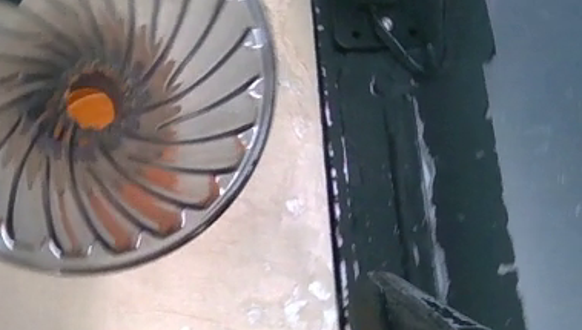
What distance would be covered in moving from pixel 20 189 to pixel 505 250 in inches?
13.35

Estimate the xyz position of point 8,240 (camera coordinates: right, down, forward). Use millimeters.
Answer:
(-79, 21, 174)

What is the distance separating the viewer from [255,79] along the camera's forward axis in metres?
0.189

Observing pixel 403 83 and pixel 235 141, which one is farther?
pixel 403 83

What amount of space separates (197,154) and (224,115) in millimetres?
14

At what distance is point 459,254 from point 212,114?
11.18 inches

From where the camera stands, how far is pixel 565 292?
440 mm

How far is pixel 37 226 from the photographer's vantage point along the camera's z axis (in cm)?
18.0

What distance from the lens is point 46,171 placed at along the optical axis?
194mm

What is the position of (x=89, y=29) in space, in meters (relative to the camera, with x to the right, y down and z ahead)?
(-0.065, -0.044, 0.207)

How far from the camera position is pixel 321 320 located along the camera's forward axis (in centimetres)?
42.4

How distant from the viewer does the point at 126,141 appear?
0.205 meters

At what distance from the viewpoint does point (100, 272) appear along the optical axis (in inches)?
7.02

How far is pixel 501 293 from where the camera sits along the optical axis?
1.426 ft

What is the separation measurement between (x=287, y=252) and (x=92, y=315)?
133 millimetres

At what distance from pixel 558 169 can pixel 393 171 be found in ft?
0.355

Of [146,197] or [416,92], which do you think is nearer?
[146,197]

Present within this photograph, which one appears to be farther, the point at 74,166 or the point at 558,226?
the point at 558,226

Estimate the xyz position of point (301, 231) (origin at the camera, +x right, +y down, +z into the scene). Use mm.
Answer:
(5, 44, 441)

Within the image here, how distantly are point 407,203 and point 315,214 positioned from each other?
6.1cm

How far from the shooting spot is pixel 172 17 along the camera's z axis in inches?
7.95

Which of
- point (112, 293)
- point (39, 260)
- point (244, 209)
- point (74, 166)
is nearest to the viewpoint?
point (39, 260)

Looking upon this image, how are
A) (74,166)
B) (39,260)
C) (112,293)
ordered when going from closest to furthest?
(39,260)
(74,166)
(112,293)
